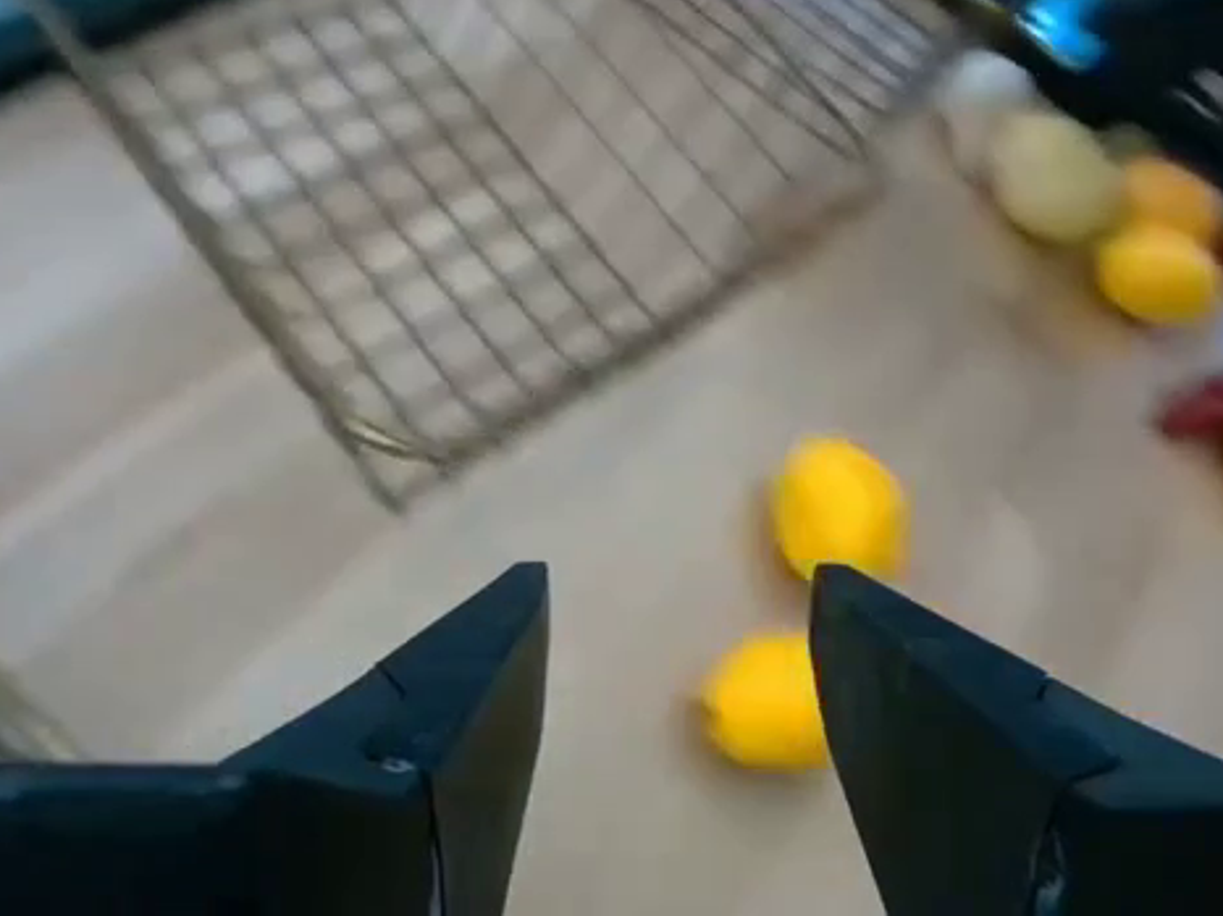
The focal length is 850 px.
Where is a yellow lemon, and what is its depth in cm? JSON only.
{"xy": [841, 505], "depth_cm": 35.4}
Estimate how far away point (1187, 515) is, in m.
0.454
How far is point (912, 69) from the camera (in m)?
0.531
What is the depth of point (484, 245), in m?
0.393
